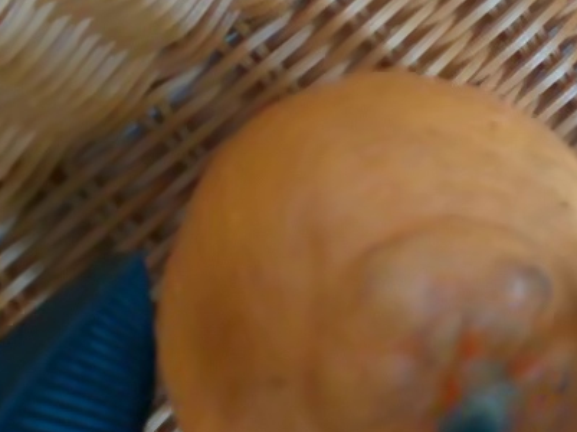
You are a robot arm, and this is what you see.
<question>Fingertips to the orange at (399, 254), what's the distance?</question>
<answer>About 20 millimetres</answer>
